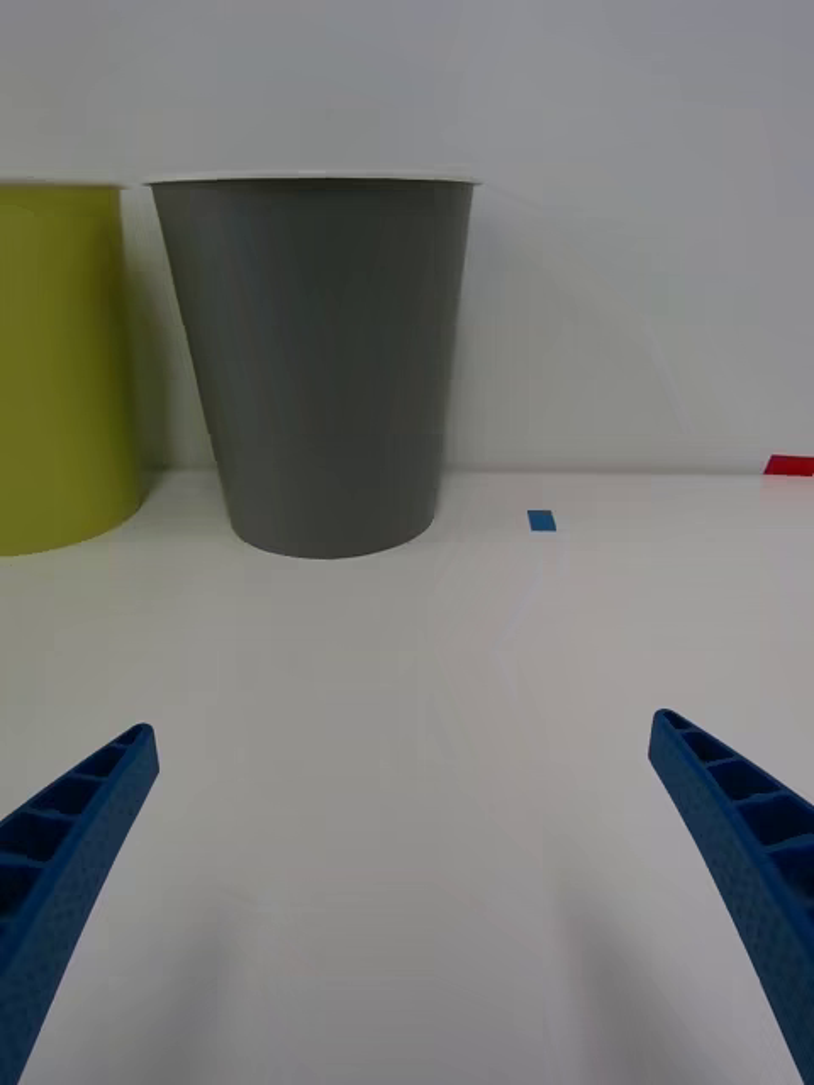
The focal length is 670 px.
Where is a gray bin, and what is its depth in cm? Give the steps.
Position in the image: (321, 348)
Endpoints: (312, 178), (312, 556)
Span in pixels = 556 − 178 = 378 px
Actual span ≈ 22.4 cm
Depth = focal length × actual span ÷ span in pixels = 670 × 22.4 ÷ 378 = 39.7 cm
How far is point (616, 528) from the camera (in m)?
0.496
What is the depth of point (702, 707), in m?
0.315
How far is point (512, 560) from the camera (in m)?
0.448
